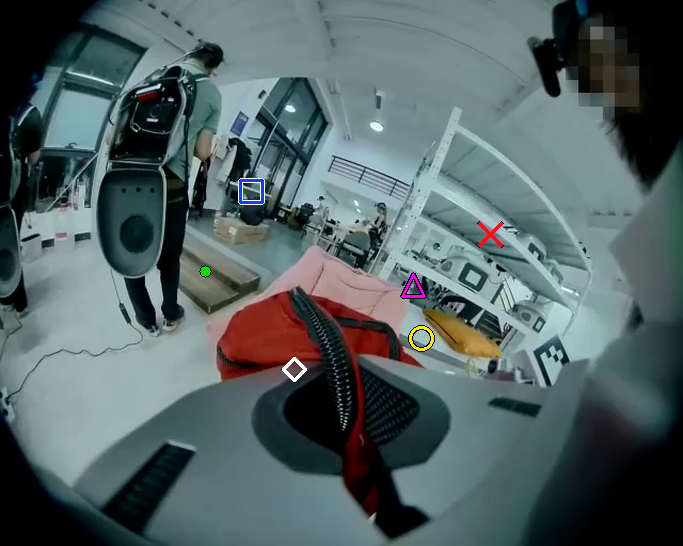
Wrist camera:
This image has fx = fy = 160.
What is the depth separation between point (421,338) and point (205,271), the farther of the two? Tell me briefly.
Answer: My estimate is 0.49 meters.
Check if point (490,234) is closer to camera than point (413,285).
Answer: Yes
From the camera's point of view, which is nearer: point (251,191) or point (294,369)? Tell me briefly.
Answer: Point (294,369) is the nearer one.
